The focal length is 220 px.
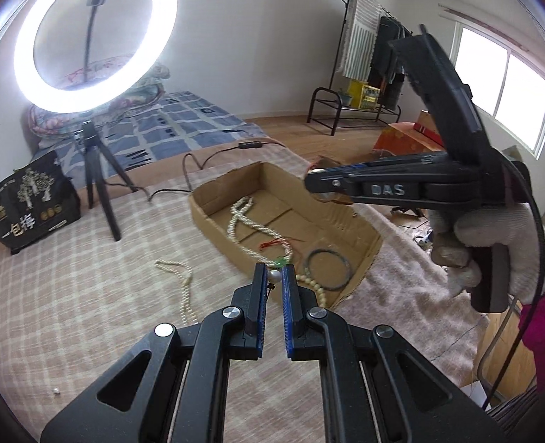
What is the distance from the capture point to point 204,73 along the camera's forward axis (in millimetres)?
1267

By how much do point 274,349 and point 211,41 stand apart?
1.739m

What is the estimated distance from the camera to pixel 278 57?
1.488 m

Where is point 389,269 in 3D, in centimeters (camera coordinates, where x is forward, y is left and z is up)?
(33.0, -20.0, -8.4)

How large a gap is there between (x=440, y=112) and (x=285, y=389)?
27.7cm

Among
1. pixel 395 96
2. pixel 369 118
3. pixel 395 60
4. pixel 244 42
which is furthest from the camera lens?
pixel 369 118

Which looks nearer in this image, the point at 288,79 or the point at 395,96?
the point at 288,79

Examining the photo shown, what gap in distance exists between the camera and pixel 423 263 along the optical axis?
0.345 meters

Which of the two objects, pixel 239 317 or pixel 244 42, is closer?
pixel 239 317

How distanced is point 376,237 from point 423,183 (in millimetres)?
231

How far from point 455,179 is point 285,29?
2023 millimetres

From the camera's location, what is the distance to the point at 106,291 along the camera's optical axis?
229 millimetres

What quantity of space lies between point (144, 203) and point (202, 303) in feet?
0.778

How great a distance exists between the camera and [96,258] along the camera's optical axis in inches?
10.30

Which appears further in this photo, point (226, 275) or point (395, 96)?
point (395, 96)

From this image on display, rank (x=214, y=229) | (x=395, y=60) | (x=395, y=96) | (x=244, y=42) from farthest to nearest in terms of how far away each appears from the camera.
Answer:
(x=395, y=96)
(x=395, y=60)
(x=244, y=42)
(x=214, y=229)

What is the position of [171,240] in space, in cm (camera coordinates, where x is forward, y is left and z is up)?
(31.7, 16.0, -3.1)

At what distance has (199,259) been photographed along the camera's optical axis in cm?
30.1

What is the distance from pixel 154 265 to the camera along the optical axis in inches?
10.95

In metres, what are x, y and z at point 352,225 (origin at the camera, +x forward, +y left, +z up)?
(0.336, -0.130, -0.007)

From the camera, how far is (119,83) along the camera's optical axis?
8.04 inches

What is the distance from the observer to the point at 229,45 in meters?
1.200

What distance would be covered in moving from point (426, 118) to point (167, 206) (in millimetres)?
1965
